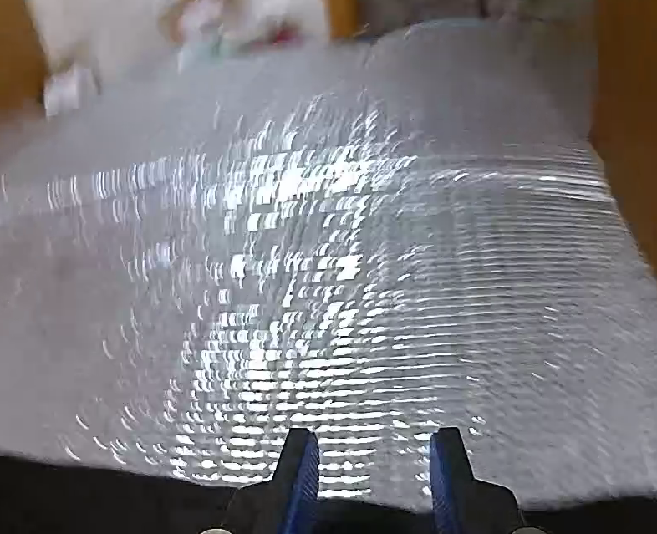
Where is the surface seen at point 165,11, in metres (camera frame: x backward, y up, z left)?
(-1.357, 0.768, 0.499)

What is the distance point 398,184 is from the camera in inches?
12.13

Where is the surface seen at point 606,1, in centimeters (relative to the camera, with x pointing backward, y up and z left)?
(-122.6, 81.8, -79.9)

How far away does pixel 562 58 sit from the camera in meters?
1.52

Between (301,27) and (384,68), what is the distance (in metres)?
0.99

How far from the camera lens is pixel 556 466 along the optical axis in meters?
0.15

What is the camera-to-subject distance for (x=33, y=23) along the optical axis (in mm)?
1369

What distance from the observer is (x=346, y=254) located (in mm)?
264

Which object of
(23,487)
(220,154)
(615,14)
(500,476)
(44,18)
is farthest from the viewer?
(44,18)

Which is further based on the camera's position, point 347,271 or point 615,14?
point 615,14

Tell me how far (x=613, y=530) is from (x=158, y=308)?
23.0cm

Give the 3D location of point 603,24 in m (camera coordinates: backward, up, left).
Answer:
(-1.296, 0.770, -0.821)

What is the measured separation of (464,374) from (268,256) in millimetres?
128

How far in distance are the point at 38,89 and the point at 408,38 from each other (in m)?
1.39

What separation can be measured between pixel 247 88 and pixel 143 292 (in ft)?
1.07

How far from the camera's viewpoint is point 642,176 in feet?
3.77

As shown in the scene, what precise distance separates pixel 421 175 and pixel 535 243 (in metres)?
0.09

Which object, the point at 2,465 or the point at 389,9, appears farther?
the point at 389,9

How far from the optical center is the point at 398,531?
0.14 metres

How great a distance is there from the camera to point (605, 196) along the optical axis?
0.26 m

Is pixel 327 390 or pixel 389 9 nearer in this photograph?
pixel 327 390

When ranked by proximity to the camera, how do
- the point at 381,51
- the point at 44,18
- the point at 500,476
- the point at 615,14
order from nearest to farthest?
1. the point at 500,476
2. the point at 381,51
3. the point at 615,14
4. the point at 44,18

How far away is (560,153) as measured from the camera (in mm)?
308
